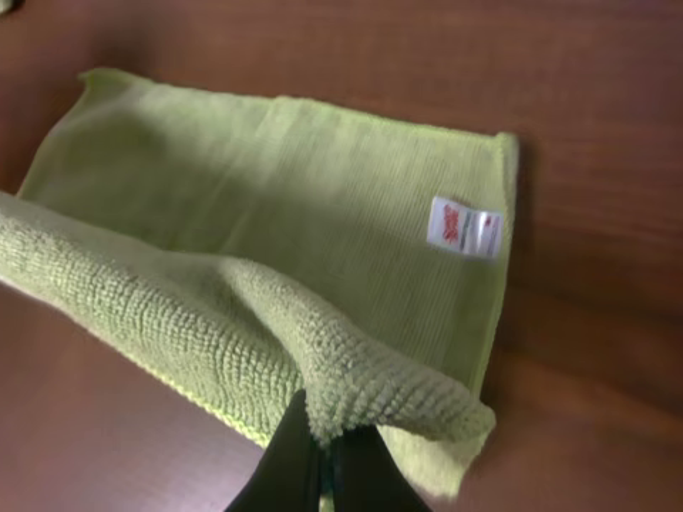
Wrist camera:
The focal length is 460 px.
<question>Give the 3D distance separating point (221, 33) and point (645, 125).</question>
<answer>9.5 in.</answer>
<question>Tell me the distance from the viewpoint to point (594, 165).</question>
<answer>8.3 in.</answer>
<question>Distance from camera: which is greater, point (221, 33) or point (646, 142)?</question>
<answer>Point (221, 33).</answer>
<question>Let me know the depth of point (645, 125).</question>
<answer>8.3 in.</answer>
<question>Compute the norm of the vector from point (417, 47) to point (33, 379).</question>
<answer>11.0 in.</answer>
<question>distance from camera to point (658, 165)?</question>
<answer>8.0 in.</answer>
<question>what depth is point (33, 379) at</question>
<answer>9.6 in.</answer>
